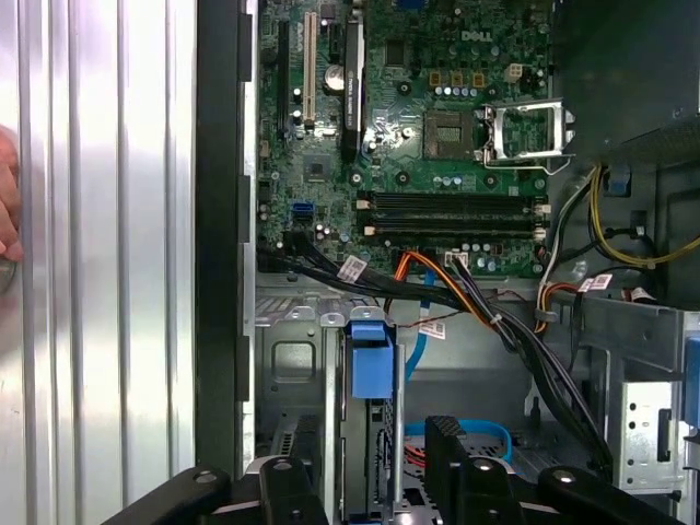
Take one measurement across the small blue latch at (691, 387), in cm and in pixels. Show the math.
Physical span ≈ 4.6 cm
Edges: (691, 338), (691, 426)
Apparent span = 426 − 338 = 88 px
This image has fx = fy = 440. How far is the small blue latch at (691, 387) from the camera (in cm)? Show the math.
Distance from the camera = focal length × physical span / apparent span = 440 × 4.6 / 88 = 23.0 cm
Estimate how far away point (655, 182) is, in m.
0.39
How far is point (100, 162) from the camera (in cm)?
36.9
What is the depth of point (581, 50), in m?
0.34
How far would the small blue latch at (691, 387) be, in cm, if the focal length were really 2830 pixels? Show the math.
Distance from the camera = focal length × physical span / apparent span = 2830 × 4.6 / 88 = 147.9 cm
